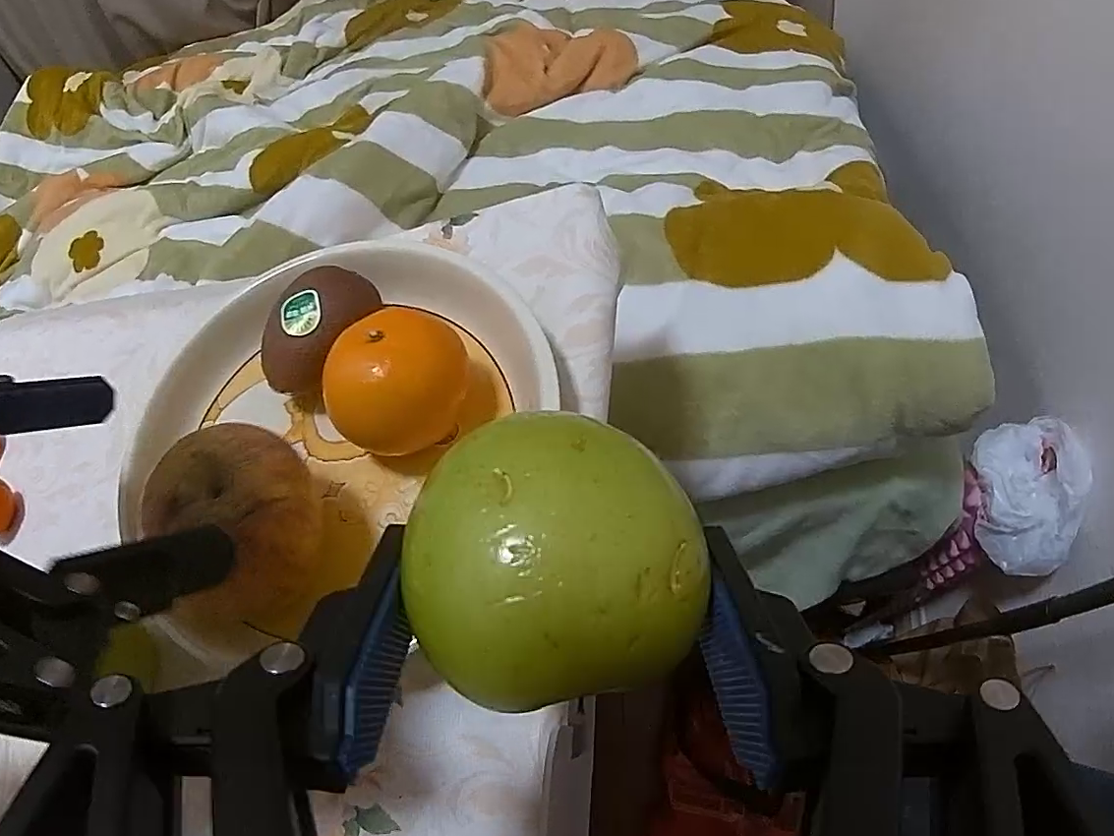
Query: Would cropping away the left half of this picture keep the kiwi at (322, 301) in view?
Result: No
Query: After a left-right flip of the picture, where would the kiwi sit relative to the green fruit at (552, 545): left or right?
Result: Right
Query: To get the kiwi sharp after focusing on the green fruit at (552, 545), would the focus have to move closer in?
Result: No
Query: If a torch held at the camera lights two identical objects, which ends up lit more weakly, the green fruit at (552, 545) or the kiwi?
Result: The kiwi
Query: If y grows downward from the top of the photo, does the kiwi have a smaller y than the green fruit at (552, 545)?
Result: Yes
